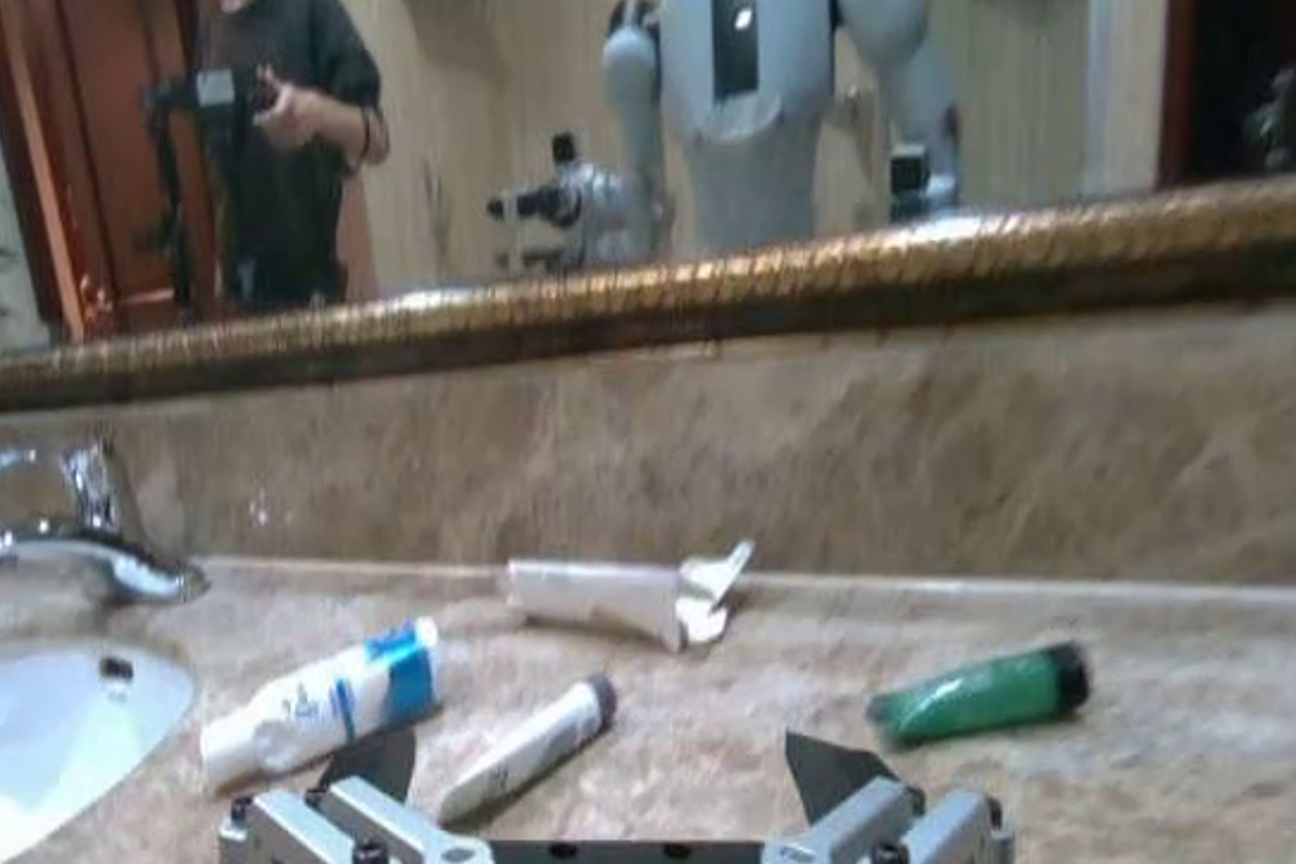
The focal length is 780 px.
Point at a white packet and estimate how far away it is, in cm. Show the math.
Location: (615, 598)
Edges: (515, 612), (729, 594)
Apparent span = sqrt((729 - 515)**2 + (612 - 594)**2) = 215 px
Real span ~ 15.1 cm
Depth = focal length * real span / apparent span = 780 * 15.1 / 215 = 54.8 cm
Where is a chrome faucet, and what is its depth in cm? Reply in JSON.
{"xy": [70, 536], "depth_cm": 67.2}
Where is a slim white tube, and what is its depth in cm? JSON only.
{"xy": [527, 746], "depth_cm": 40.2}
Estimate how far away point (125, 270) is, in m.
2.09
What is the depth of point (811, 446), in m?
0.54
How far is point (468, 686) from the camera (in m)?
0.50
